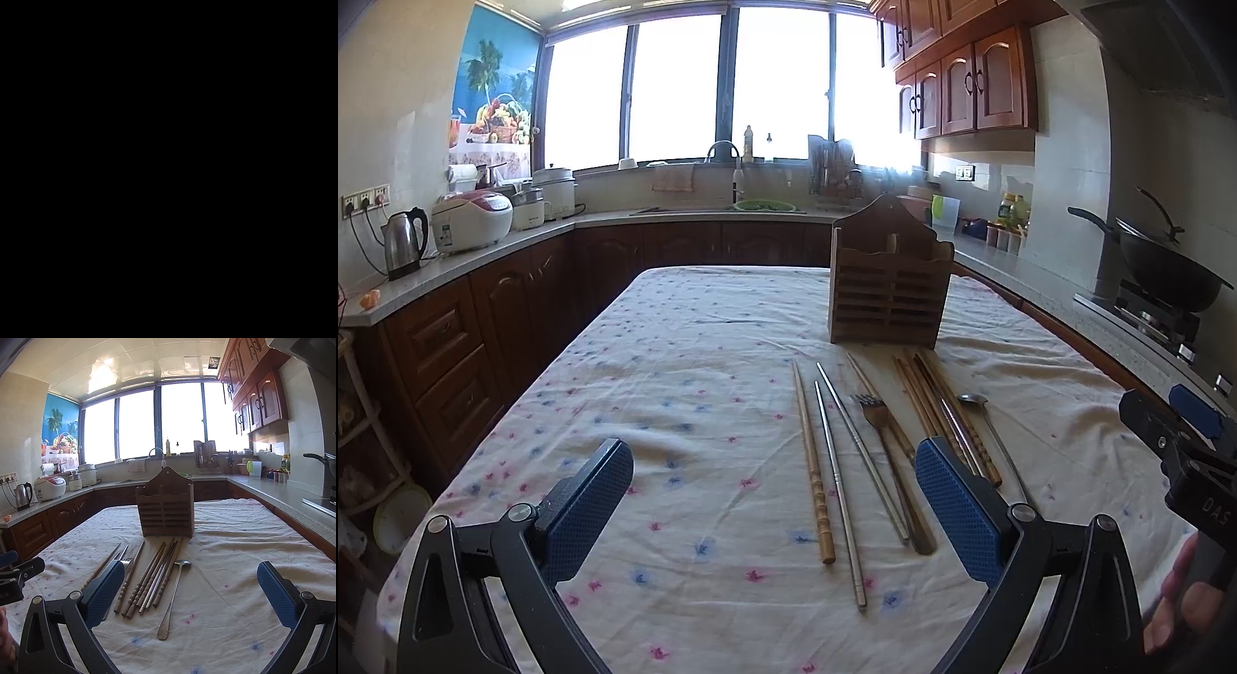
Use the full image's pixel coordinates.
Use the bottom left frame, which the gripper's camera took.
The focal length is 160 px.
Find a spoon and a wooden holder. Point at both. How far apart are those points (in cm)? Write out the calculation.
Spoon: at (174, 596), depth ~ 22.0 cm
Wooden holder: at (166, 506), depth ~ 40.2 cm
Difference in the image plane ~ 15.1 cm
Depth difference = 40.2 - 22.0 = 18.2 cm
Straight-line distance = sqrt(difference in the image plane**2 + depth difference**2) = sqrt(15.1**2 + 18.2**2) = 23.6 cm
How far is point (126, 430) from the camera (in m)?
2.008
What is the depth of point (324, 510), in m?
0.371
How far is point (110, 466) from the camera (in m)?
1.994
